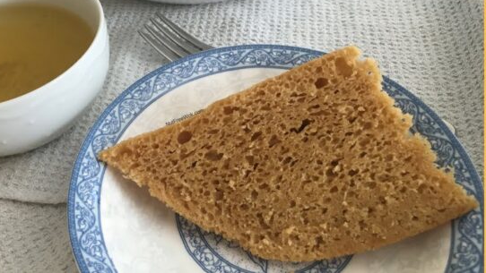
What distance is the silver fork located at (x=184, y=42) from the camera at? 15.7 inches
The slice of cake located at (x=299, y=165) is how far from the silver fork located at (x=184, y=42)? 4.1 inches
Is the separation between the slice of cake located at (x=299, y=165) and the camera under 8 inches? no
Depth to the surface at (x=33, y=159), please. 14.4 inches
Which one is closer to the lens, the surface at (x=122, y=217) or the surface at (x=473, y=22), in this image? the surface at (x=122, y=217)
